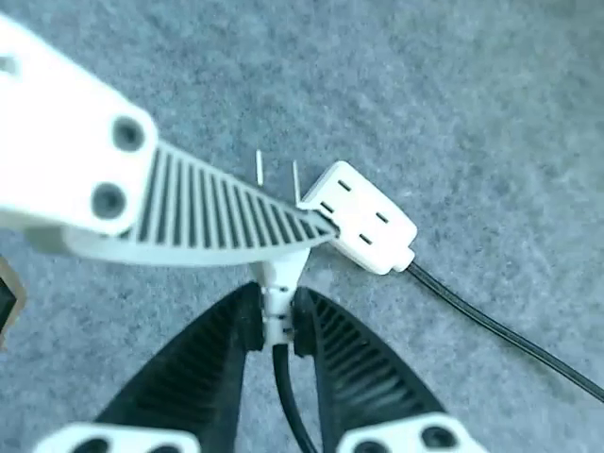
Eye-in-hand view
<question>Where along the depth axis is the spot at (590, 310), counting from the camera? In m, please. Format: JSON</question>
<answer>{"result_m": 0.215}</answer>
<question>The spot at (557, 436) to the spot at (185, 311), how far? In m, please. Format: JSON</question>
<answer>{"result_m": 0.187}</answer>
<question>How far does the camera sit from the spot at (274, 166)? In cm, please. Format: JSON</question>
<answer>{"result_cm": 20.6}</answer>
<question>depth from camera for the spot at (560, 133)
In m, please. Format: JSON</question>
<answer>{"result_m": 0.224}</answer>
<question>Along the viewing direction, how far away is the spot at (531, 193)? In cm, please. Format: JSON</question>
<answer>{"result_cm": 21.8}</answer>
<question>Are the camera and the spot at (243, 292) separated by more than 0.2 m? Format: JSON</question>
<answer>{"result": false}</answer>
